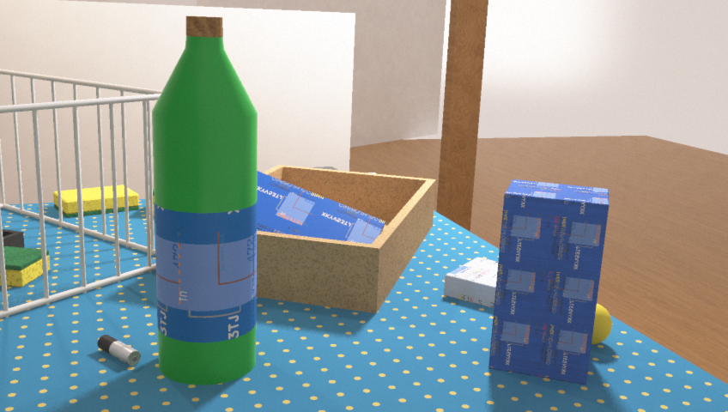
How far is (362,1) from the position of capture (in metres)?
5.450

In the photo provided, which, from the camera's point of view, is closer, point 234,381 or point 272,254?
point 234,381

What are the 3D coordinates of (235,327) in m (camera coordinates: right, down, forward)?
(-0.112, 0.106, 0.653)

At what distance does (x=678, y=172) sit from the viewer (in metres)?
5.219

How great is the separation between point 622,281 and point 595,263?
2442mm

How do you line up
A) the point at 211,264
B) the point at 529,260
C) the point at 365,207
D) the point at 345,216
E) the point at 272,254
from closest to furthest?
the point at 211,264
the point at 529,260
the point at 272,254
the point at 345,216
the point at 365,207

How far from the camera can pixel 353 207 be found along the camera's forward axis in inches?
47.14

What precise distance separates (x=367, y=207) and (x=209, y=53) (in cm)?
60.9

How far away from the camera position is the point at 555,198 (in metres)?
0.655

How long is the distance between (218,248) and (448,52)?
8.496 feet

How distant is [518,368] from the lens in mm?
698

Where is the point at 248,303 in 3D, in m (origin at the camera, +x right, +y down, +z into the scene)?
(-0.102, 0.086, 0.662)

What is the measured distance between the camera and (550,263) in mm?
667

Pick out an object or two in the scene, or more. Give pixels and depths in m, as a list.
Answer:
- battery [118,349]: 0.686 m
- bottle [205,214]: 0.615 m

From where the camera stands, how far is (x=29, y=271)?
868mm

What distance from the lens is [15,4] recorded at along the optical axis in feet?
4.637

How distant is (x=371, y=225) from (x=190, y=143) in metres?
0.355

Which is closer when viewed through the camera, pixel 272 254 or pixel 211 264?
pixel 211 264
